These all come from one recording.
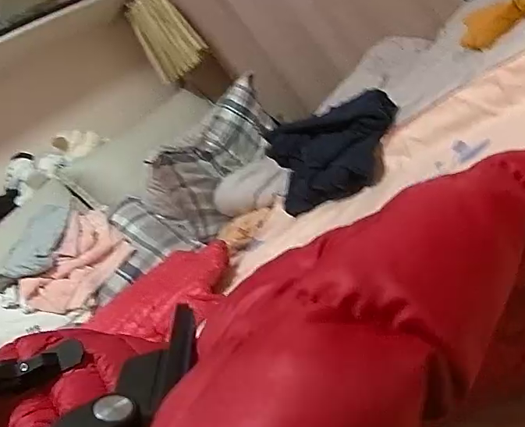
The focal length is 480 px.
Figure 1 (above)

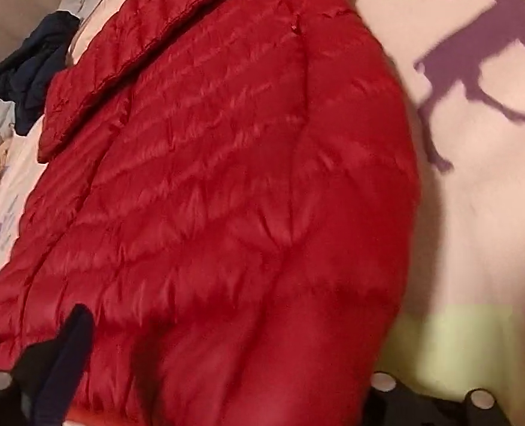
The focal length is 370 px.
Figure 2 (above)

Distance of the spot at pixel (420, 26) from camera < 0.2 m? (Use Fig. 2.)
yes
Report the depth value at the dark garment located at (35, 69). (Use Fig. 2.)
0.68 m or so.
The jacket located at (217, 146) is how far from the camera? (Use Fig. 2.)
Somewhere near 0.16 m.
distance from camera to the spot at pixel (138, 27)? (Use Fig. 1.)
Close to 1.93 m.
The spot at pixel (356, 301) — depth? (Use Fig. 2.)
The depth is 0.08 m.
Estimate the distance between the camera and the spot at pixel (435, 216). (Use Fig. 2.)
Maybe 0.11 m.
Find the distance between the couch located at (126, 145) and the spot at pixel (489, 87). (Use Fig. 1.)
The distance is about 1.32 m.
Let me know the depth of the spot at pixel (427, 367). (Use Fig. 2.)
The camera is 0.09 m from the spot at pixel (427, 367).
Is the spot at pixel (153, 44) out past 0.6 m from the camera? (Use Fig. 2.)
no
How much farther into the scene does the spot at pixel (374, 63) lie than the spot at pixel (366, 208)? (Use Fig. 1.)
0.67 m behind.
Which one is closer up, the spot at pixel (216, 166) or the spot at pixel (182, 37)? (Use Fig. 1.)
Going with the spot at pixel (216, 166).
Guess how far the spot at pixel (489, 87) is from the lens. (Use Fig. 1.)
It's about 0.74 m away.
